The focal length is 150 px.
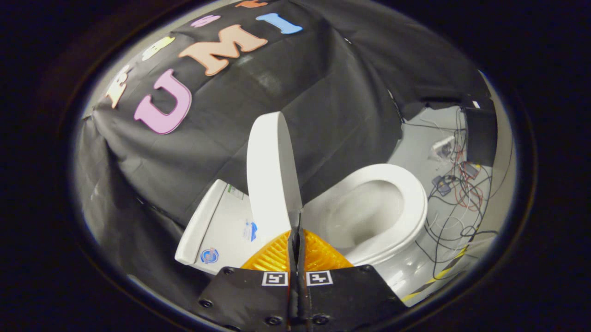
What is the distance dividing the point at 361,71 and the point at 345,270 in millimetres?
1023

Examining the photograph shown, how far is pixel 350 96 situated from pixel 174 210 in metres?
1.14

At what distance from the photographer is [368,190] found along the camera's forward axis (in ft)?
1.45

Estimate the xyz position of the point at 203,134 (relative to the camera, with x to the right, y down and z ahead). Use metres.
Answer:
(-0.405, -0.180, 0.529)

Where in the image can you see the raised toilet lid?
(270,170)

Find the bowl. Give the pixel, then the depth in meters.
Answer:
(369, 212), 0.458 meters

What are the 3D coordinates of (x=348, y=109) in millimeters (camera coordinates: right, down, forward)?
(265, -385, 717)

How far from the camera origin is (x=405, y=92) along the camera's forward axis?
31.67 inches

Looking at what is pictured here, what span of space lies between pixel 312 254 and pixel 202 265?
28.0cm

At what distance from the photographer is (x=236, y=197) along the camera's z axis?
17.83 inches

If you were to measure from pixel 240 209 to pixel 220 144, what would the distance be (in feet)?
1.11

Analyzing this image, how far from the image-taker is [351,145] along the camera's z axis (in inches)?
30.69

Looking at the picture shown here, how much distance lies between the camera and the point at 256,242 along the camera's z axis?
1.205 ft

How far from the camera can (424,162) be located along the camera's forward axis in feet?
2.08

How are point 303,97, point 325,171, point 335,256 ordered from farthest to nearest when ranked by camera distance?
point 325,171, point 303,97, point 335,256

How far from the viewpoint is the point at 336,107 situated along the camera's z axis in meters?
0.69

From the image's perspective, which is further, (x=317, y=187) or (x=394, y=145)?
(x=394, y=145)

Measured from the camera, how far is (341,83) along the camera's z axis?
0.66m

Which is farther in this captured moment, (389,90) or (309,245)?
(389,90)
